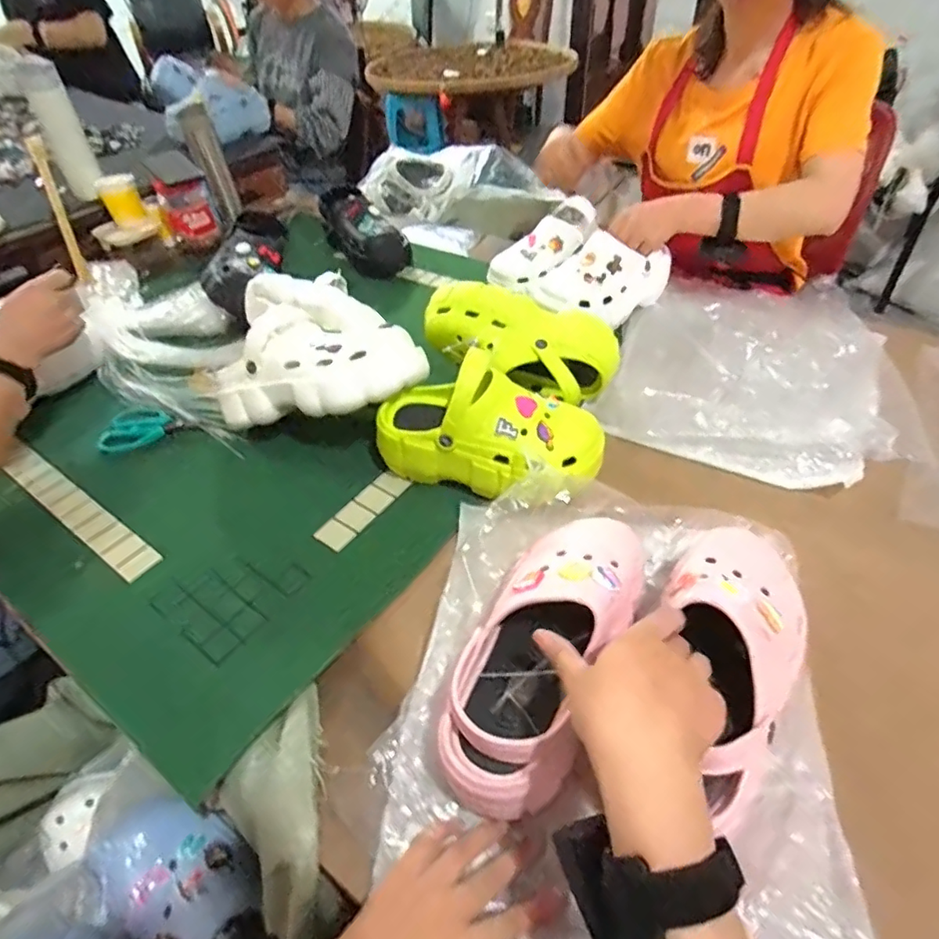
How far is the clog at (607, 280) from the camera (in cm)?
86.3
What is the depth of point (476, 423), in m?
0.580
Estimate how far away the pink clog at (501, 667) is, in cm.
45.3
